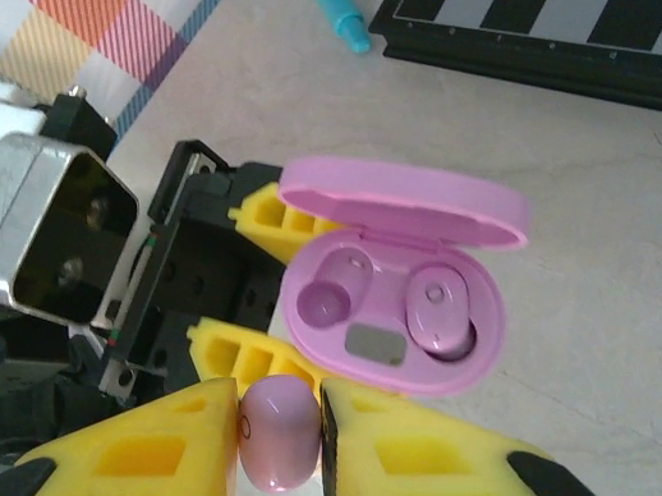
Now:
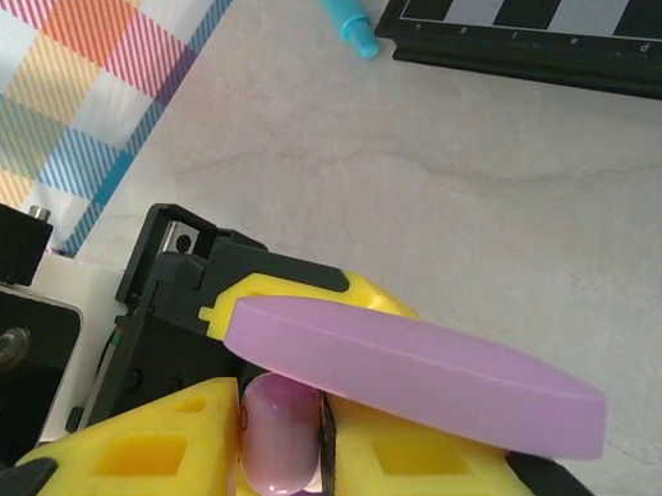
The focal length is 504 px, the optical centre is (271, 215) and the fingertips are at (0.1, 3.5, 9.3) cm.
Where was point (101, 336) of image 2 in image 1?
[138, 241]
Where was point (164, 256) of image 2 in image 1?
[193, 176]
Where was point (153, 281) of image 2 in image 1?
[186, 193]
